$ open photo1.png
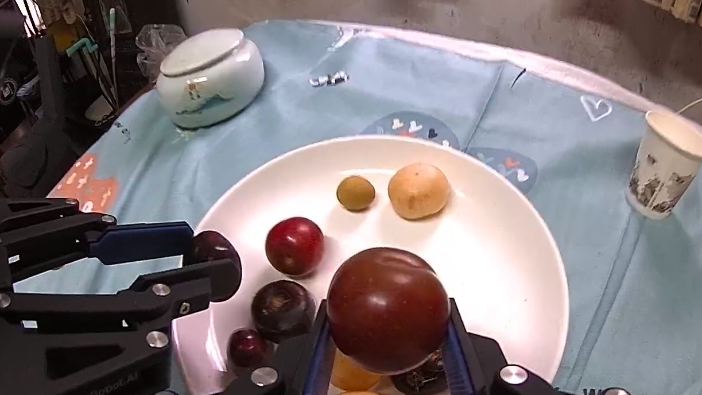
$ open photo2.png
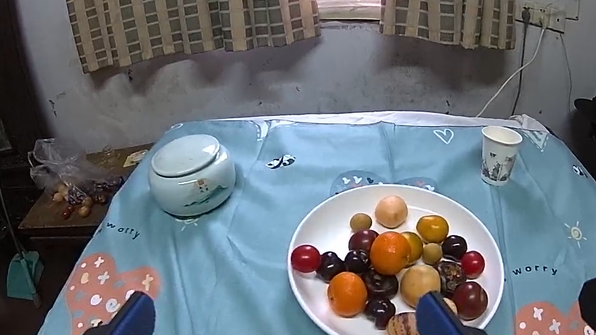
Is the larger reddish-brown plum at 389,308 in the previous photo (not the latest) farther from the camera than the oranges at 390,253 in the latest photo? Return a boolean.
false
